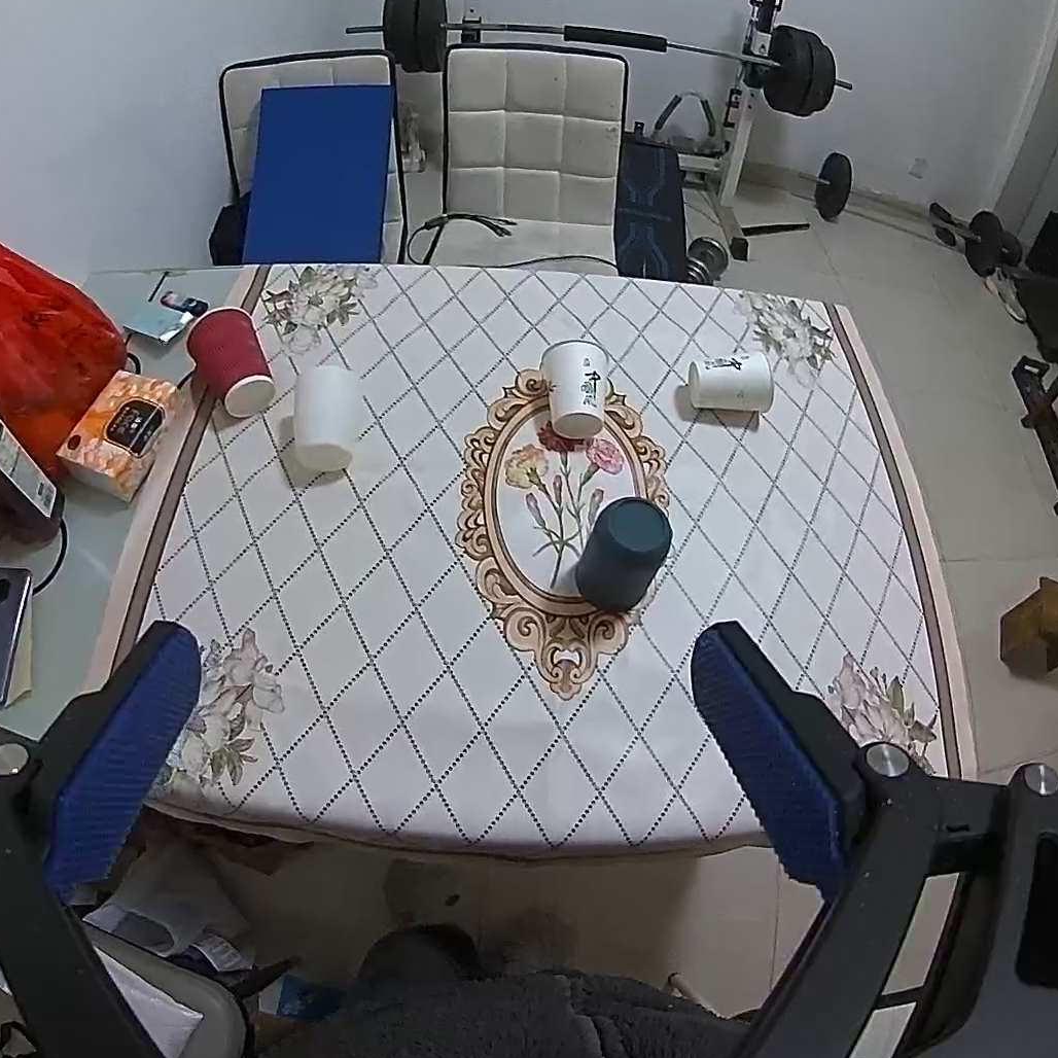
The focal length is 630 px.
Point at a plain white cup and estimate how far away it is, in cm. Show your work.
Location: (325, 420)
Edge pixels: (329, 364), (329, 471)
Apparent size = 471 - 364 = 107 px
Real size ≈ 10.9 cm
Depth = focal length × real size / apparent size = 630 × 10.9 / 107 = 64.2 cm
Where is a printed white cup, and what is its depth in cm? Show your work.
Location: (577, 389)
Edge pixels: (572, 340), (580, 439)
Apparent size = √((580 - 572)² + (439 - 340)²) = 99 px
Real size ≈ 10.4 cm
Depth = focal length × real size / apparent size = 630 × 10.4 / 99 = 66.2 cm
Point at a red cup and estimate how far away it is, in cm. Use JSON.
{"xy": [230, 360], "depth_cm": 65.9}
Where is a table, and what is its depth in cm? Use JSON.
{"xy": [661, 732], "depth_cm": 47.5}
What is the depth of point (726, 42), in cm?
181.9
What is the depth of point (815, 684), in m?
0.484
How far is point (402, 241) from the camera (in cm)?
139.5
